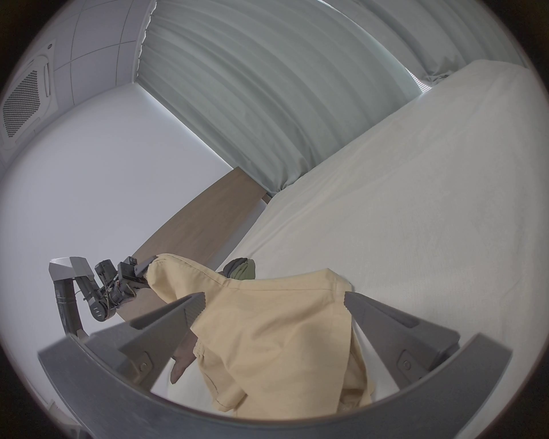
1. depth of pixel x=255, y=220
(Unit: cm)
130.1
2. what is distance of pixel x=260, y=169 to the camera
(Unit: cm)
131.8
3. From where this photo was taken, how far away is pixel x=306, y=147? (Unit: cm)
103.7
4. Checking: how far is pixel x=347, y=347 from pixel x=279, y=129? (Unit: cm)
117.6
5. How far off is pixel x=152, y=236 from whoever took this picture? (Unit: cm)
79.6
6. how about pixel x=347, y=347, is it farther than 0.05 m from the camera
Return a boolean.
true
